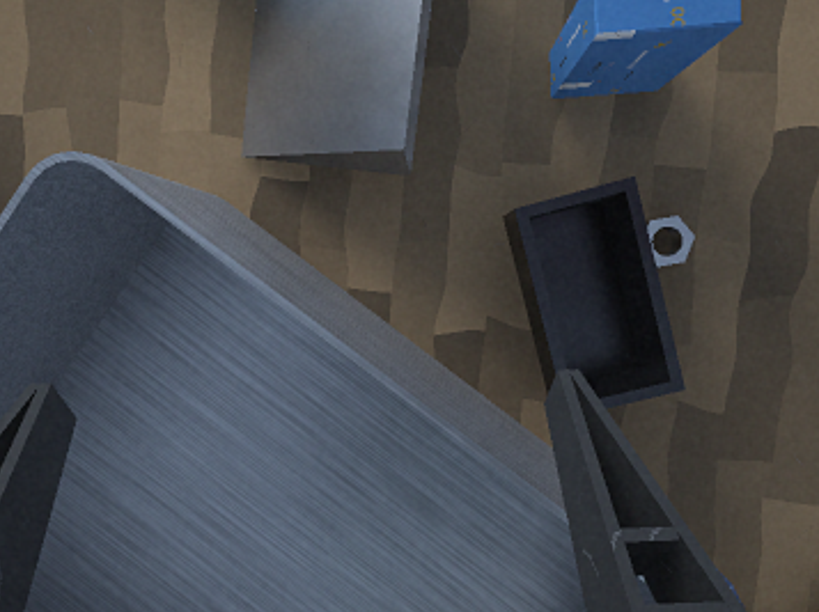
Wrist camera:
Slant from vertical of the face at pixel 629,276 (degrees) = 1 deg
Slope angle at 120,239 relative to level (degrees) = 90 deg
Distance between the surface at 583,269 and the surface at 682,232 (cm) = 4.1cm
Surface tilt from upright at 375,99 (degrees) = 51 deg
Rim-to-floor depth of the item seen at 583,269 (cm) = 3.3cm
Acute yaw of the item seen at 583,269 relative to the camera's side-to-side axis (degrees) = 75 deg
